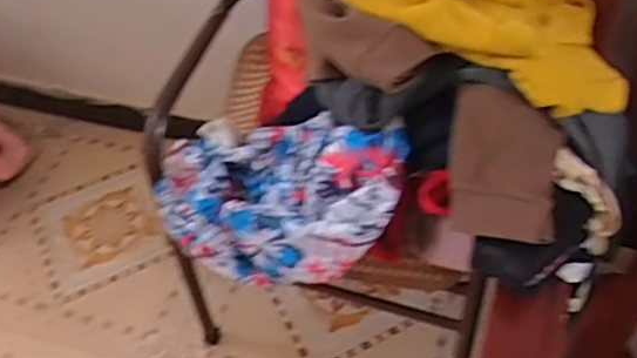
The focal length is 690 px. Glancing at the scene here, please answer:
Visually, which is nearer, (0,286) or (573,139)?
(573,139)

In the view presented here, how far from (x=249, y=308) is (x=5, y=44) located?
1090 millimetres

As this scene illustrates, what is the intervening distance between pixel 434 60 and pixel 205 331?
0.83 m

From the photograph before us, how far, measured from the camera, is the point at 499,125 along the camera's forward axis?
83.5cm

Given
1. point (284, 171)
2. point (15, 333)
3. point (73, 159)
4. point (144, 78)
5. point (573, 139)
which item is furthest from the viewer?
point (144, 78)

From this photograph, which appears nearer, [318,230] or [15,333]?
[318,230]

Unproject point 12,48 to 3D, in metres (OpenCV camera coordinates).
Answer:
(-0.850, -0.365, 1.989)

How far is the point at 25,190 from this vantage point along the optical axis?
1687 mm

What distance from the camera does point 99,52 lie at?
1961 millimetres

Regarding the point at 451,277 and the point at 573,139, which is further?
the point at 451,277

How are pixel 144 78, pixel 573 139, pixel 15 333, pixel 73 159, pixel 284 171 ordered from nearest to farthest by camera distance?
1. pixel 573 139
2. pixel 284 171
3. pixel 15 333
4. pixel 73 159
5. pixel 144 78

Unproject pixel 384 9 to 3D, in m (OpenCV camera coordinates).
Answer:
(0.082, -0.210, 0.850)

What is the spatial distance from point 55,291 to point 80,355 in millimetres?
169

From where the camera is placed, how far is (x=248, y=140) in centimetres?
102.8

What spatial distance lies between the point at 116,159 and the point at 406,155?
1088 mm

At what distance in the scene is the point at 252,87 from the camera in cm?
122.7

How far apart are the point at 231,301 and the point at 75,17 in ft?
2.95

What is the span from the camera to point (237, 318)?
145.8 centimetres

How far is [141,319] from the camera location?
4.884ft

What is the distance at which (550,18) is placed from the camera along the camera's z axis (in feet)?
3.12

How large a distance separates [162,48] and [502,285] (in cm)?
128.2

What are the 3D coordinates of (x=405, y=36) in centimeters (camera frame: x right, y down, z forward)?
(10.9, -17.7, 85.2)

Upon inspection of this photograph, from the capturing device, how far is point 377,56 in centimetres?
83.1
